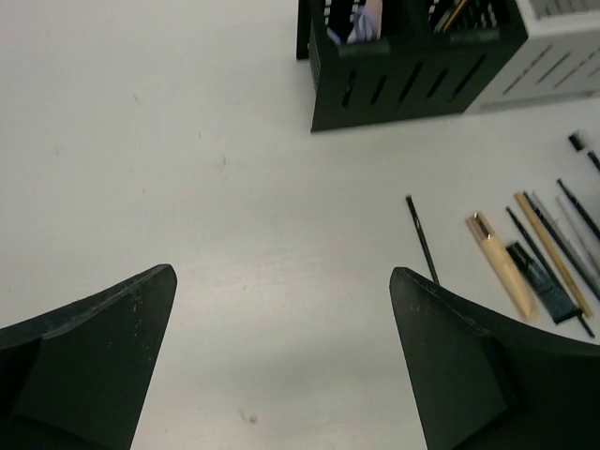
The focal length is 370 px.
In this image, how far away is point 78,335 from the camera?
0.084 meters

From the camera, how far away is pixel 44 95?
0.435 meters

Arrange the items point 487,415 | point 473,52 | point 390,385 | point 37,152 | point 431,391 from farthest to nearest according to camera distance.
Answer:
1. point 37,152
2. point 390,385
3. point 473,52
4. point 431,391
5. point 487,415

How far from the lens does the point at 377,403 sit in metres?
0.365

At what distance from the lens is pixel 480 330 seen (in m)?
0.081

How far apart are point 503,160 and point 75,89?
52.1 cm

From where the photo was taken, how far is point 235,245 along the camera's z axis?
0.398m

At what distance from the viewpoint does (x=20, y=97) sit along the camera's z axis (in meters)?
0.433

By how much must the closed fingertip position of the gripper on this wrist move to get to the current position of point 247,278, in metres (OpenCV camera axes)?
(-0.046, 0.034, 0.241)

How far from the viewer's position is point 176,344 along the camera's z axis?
37.3cm

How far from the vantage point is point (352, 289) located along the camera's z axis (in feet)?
1.282

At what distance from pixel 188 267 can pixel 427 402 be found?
32.2 cm

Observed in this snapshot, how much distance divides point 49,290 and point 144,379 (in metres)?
0.335

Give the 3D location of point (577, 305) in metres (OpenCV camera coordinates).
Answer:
(0.305, 0.080, 0.393)

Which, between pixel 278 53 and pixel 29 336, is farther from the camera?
pixel 278 53

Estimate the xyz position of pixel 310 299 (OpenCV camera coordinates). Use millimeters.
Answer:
(15, 72, 387)

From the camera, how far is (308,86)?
0.447 meters

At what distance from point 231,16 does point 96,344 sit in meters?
0.487

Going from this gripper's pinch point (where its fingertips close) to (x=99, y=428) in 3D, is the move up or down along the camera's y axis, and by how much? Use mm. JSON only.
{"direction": "down", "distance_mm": 34}

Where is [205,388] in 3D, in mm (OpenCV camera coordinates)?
(-90, 157, 364)

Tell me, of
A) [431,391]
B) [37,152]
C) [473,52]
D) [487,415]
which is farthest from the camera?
[37,152]

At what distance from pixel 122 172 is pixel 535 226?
1.551 feet

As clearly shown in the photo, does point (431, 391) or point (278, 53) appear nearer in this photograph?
point (431, 391)

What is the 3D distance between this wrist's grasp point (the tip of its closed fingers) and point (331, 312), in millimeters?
248

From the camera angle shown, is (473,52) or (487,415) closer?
(487,415)

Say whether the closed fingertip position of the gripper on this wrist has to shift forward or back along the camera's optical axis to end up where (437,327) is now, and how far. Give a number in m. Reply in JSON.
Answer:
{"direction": "back", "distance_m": 0.048}

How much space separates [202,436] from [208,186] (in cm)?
25.8
